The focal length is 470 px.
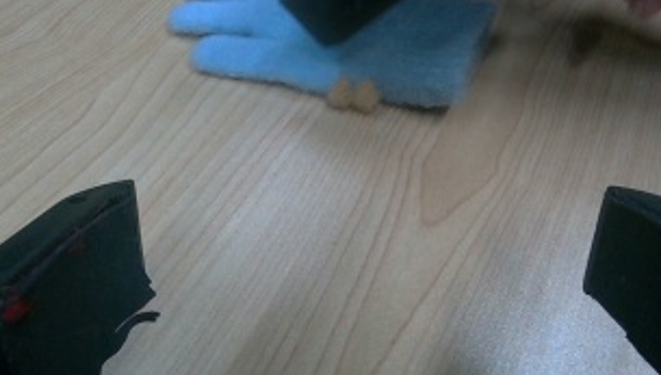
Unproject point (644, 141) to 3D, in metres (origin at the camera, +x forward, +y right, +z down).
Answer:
(0.166, 0.110, -0.016)

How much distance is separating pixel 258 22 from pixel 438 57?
0.074 m

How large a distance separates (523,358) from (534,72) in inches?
4.51

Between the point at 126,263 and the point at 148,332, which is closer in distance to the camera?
the point at 126,263

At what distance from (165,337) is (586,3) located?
0.222 metres

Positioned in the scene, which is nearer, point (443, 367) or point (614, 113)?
point (443, 367)

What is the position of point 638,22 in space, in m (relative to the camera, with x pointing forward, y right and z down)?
(0.207, 0.134, -0.072)

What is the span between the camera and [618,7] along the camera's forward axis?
213mm

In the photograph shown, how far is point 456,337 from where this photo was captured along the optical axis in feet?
0.409

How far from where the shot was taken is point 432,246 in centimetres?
14.1

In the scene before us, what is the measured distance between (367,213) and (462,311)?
4.0 centimetres

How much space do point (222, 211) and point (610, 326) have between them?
0.115 meters

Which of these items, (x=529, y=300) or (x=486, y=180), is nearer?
(x=529, y=300)

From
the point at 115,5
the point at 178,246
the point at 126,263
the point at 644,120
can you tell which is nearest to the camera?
the point at 126,263

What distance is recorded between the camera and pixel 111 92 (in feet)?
0.583

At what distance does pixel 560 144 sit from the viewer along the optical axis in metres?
0.165

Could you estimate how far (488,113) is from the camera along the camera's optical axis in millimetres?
173

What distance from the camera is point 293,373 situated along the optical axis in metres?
0.119

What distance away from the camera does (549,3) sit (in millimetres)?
215

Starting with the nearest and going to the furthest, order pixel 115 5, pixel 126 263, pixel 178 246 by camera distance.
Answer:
pixel 126 263
pixel 178 246
pixel 115 5

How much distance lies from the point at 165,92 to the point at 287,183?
0.065m

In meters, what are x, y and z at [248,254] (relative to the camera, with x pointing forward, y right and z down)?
(0.138, -0.024, 0.020)

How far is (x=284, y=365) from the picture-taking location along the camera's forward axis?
0.394 ft
